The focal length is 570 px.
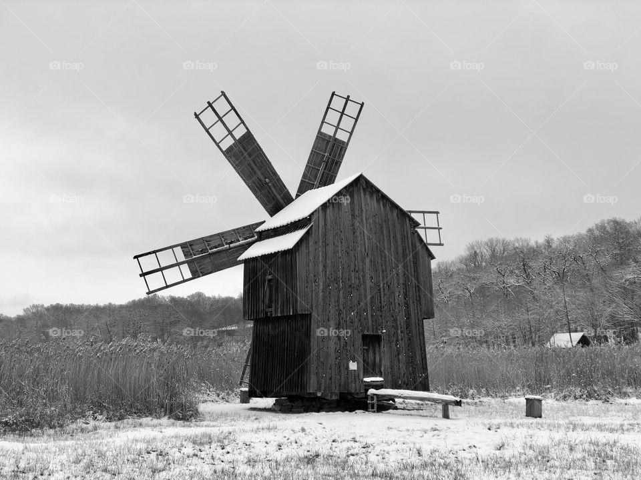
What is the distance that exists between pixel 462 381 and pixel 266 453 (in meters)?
16.1

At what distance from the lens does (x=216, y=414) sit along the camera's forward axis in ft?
55.8

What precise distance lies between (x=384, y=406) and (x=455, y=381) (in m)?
6.58

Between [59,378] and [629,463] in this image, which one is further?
[59,378]

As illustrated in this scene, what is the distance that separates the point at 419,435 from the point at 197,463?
4.58 meters

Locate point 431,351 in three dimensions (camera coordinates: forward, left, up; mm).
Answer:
(29969, -5846, -5917)

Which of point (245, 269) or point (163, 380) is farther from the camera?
point (245, 269)

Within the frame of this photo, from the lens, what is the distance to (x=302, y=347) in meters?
17.6

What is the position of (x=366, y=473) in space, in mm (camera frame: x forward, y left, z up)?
(7996, -646, -3303)

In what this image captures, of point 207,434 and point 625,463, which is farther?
point 207,434

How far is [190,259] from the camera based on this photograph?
65.4ft

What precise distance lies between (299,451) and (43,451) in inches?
163

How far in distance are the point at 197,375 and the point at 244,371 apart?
441 centimetres

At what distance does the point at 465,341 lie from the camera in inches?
2301

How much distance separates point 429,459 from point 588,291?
53963 mm

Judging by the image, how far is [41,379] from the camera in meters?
13.7

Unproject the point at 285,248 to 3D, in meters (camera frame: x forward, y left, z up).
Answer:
(17.73, 1.10, -0.26)

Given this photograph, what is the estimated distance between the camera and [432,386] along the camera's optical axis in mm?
24281

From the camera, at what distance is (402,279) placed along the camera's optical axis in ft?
63.8

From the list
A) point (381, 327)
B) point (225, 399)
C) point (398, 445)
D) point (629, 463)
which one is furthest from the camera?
point (225, 399)

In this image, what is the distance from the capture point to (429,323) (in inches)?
2522

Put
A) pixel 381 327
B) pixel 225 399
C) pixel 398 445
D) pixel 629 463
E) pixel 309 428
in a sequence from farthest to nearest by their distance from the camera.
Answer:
pixel 225 399 > pixel 381 327 > pixel 309 428 > pixel 398 445 > pixel 629 463

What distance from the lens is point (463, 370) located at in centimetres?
2419
